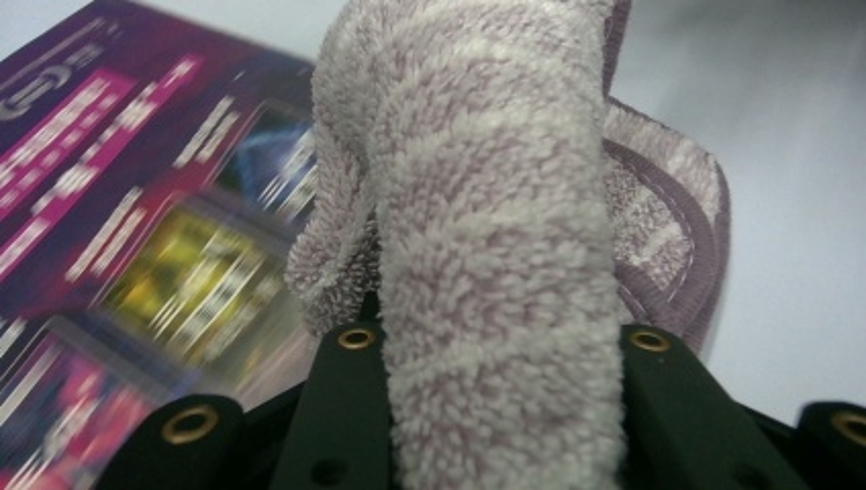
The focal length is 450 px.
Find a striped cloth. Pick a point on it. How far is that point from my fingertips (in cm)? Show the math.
Where the fingertips would meet: pixel (470, 274), depth ≈ 11.4 cm
Striped cloth: pixel (491, 254), depth ≈ 5.9 cm
Ahead = object depth - fingertip depth = 5.9 - 11.4 = -5.5 cm
Right of the fingertips ≈ -0.2 cm
Down from the fingertips ≈ -0.6 cm
Distance = sqrt(ahead^2 + right^2 + down^2) = sqrt((-5.5)^2 + (-0.2)^2 + (-0.6)^2) = 5.5 cm
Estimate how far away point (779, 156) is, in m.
0.141
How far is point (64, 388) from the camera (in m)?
0.114
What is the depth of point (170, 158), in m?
0.151
